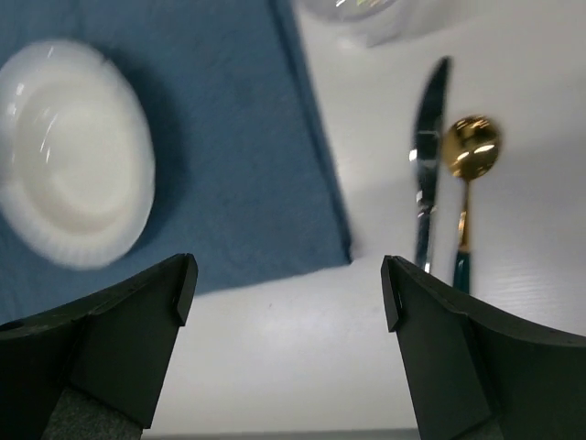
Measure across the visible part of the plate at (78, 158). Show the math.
True size ≈ 20.8 cm
Opposite edges: (77, 43), (77, 268)
Apparent size = 268 - 43 = 225 px
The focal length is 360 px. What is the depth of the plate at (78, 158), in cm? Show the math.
Depth = focal length * true size / apparent size = 360 * 20.8 / 225 = 33.3 cm
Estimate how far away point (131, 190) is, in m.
0.341
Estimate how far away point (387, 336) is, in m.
0.317
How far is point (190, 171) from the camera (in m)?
0.335
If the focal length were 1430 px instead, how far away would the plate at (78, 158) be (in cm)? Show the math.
Depth = focal length * true size / apparent size = 1430 * 20.8 / 225 = 132.2 cm
